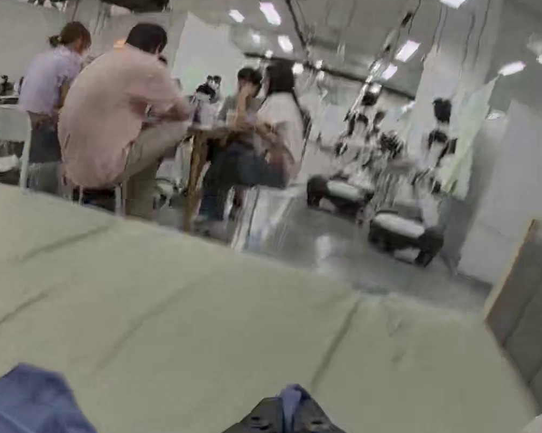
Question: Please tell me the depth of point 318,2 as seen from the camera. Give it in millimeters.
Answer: Its depth is about 6691 millimeters.

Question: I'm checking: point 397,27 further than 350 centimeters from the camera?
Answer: Yes.

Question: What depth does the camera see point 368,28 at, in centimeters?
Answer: Roughly 673.0 centimeters from the viewpoint.

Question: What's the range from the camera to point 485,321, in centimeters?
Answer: Point 485,321 sits about 78.8 centimeters away.

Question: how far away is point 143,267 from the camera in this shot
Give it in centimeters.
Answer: Somewhere near 67.9 centimeters.

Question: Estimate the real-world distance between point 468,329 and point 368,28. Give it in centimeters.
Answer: About 813.7 centimeters apart.

